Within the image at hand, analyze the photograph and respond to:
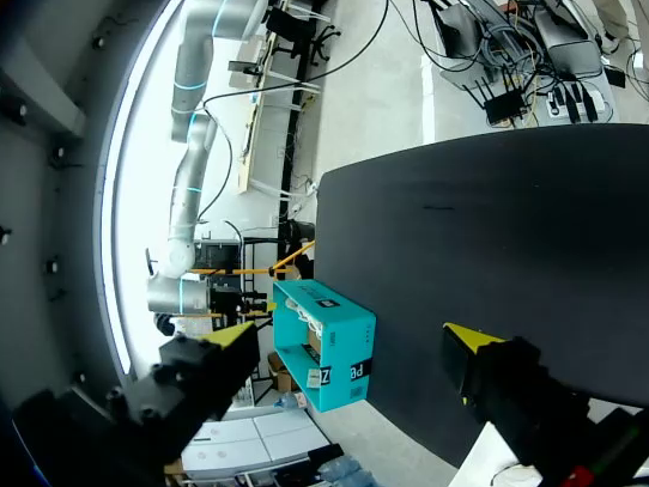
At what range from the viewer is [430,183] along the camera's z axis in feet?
1.552

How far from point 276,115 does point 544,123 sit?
3.386 m

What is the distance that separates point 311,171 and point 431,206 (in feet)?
8.348

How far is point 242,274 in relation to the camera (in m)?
2.714

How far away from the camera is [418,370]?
0.483 meters

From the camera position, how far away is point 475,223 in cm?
38.0

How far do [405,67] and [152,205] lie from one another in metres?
3.125

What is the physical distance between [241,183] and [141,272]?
1766 millimetres

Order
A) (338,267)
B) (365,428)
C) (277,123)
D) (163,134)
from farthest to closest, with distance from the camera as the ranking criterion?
(277,123) → (163,134) → (365,428) → (338,267)

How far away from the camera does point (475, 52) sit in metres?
0.676

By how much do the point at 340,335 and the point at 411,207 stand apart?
0.340 meters

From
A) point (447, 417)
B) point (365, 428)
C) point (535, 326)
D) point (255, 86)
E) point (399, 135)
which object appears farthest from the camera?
point (255, 86)

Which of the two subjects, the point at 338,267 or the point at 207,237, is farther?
the point at 207,237

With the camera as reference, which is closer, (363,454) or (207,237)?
(363,454)

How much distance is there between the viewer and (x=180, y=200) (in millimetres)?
642

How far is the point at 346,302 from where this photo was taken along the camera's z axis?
715 millimetres

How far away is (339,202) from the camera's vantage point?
31.46 inches

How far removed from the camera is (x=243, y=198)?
3.194 metres

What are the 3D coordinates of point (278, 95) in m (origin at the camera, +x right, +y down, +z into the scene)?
(-0.713, -2.151, 3.187)

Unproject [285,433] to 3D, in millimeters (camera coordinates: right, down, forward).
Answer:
(-552, 2412, 2511)

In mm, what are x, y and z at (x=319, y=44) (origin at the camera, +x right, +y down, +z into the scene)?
(-135, -2599, 2559)

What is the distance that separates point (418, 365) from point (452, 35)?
4.252 ft
